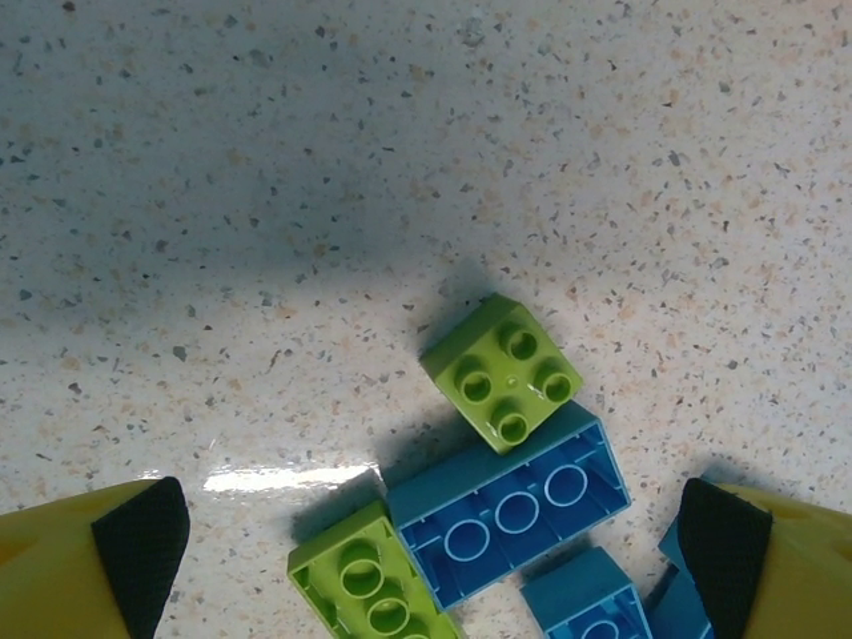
**1 cm of clearance, enough for the lime green lego at (x=498, y=366)? True or false?**
False

**The blue lego at (x=483, y=513) width? Tell me briefly.**
The span of the blue lego at (x=483, y=513) from edge to edge is 3.6 cm.

**Compute the depth of the blue lego at (x=483, y=513) in camera coordinates. Tell me briefly.**
The distance from the camera to the blue lego at (x=483, y=513) is 14.5 cm.

**length the blue lego at (x=483, y=513) please
Tell me briefly.**
Lengthwise, the blue lego at (x=483, y=513) comes in at around 6.3 cm.

**How much distance separates the camera from the lime green lego at (x=498, y=366)? Tell me briefly.**
The depth of the lime green lego at (x=498, y=366) is 13.9 cm.

